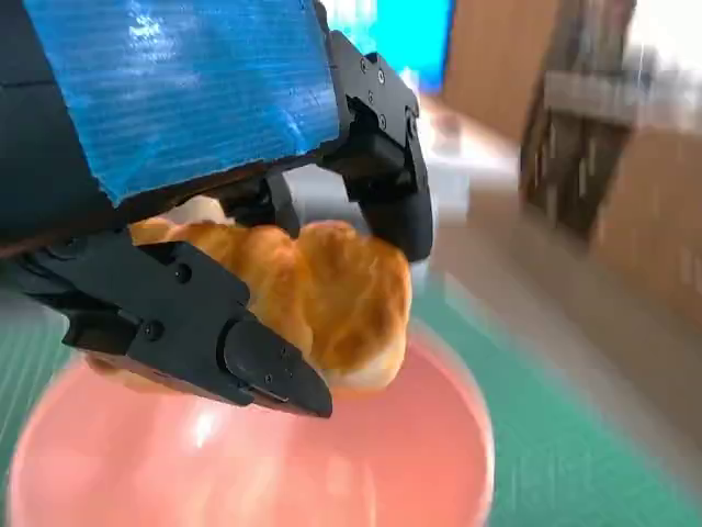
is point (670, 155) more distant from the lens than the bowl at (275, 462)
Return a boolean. True
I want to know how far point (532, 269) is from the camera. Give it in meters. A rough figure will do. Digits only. 2.45
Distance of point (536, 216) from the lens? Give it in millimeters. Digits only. 3195
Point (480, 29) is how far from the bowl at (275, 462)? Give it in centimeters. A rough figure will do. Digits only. 359
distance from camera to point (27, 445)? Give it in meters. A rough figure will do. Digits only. 0.15
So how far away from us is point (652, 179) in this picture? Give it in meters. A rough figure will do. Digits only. 2.28
